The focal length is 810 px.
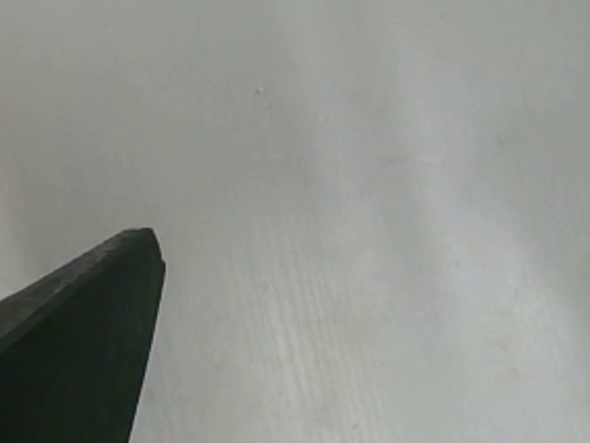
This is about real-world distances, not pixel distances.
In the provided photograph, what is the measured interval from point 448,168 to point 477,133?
2.1 centimetres

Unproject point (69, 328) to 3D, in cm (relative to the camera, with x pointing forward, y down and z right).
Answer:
(11.3, 1.4, -2.9)

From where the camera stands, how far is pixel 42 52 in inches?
11.09

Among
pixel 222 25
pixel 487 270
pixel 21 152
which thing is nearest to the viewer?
pixel 21 152

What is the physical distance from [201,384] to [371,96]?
0.408 ft

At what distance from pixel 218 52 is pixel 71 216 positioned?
0.078 m

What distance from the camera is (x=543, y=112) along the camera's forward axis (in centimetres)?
33.9

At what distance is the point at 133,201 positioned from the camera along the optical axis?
289 millimetres

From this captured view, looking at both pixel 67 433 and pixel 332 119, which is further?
pixel 332 119

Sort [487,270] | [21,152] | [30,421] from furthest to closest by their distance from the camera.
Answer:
[487,270], [21,152], [30,421]

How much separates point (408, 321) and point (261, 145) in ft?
0.291

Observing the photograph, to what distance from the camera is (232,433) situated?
0.295m

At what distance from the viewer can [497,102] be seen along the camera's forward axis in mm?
332

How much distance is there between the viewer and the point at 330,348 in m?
0.307

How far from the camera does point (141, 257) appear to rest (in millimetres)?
143

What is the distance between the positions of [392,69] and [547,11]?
0.271 feet

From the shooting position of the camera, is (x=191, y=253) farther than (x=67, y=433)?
Yes

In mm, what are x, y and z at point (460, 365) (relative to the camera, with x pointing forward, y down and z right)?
(322, 57, 66)

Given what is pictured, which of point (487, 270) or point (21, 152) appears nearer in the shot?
point (21, 152)

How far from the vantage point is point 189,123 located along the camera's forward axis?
29.5cm

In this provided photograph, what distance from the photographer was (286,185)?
30.5 centimetres

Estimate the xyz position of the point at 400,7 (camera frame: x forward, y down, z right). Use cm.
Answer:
(32.1, -8.7, 4.3)

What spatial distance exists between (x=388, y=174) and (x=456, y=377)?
8.5cm
